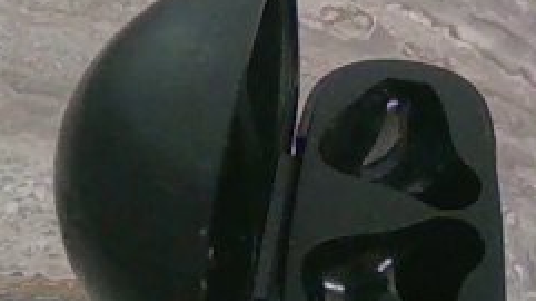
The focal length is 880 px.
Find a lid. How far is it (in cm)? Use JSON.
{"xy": [176, 132], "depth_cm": 6.7}
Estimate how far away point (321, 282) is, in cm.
7.8
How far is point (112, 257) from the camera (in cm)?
6.6
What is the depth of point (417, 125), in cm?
9.1
